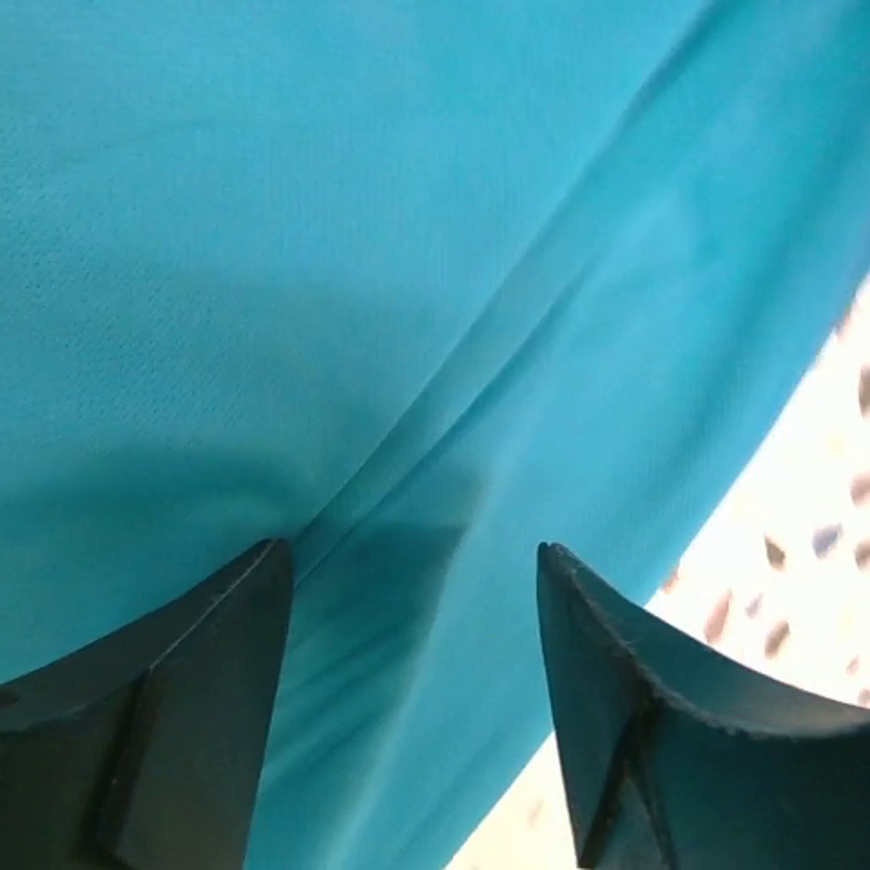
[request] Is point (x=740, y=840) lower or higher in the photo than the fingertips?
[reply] Lower.
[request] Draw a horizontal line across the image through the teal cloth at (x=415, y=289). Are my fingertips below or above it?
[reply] Below.
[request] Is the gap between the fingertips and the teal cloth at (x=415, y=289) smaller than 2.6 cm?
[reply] No.
